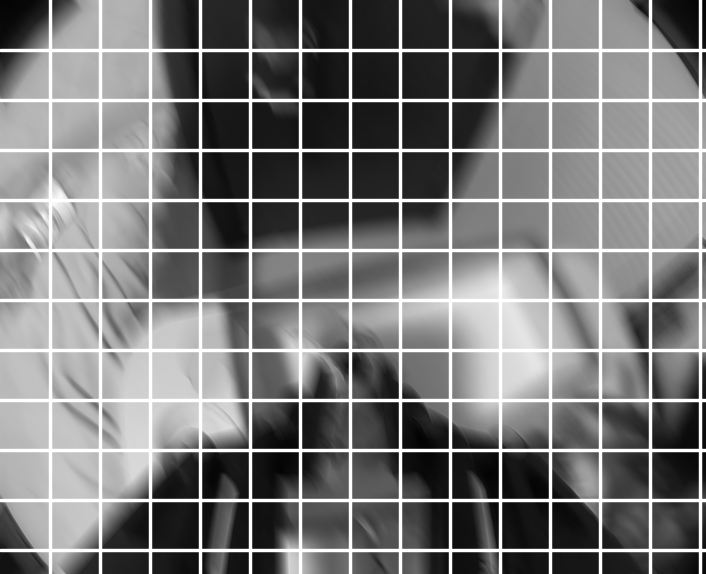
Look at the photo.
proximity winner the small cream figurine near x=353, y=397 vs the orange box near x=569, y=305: small cream figurine
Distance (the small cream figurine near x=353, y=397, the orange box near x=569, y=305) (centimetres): 18.2
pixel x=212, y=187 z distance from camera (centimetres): 59.8
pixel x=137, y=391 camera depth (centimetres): 15.6
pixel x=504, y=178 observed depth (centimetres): 64.3
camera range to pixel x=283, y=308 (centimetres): 15.6
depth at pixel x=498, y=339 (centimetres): 20.6
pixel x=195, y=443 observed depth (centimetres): 6.4
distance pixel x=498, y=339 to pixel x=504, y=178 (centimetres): 66.3
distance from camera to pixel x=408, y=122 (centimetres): 57.6
